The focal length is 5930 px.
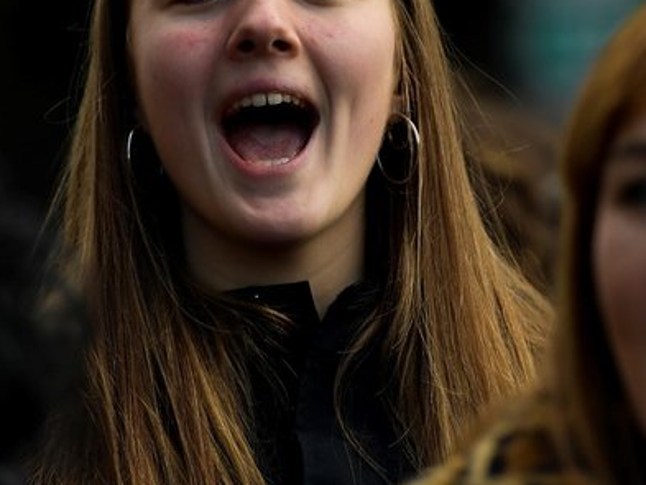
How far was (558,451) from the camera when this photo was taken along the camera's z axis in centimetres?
617

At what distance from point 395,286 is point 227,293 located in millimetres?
255

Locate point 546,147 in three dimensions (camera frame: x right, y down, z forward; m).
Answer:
(0.48, -0.21, 12.84)

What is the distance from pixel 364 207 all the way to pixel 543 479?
267 cm

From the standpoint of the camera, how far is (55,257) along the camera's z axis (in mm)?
6636

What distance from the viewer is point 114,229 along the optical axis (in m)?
8.59

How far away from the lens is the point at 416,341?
8425mm

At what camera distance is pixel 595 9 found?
32.3 meters

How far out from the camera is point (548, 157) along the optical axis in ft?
41.7

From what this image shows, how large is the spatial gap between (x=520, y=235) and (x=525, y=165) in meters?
1.90

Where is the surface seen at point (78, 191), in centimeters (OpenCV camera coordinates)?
(-36, -8, 882)

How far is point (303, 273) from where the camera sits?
27.8 ft

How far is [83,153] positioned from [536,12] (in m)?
24.7

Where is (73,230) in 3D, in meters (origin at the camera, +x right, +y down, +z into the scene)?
(-0.37, -0.02, 8.70)

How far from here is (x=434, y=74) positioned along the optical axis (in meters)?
8.90

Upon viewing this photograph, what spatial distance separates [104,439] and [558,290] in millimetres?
1921

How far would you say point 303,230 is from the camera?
8368 millimetres

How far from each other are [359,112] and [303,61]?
0.48 ft
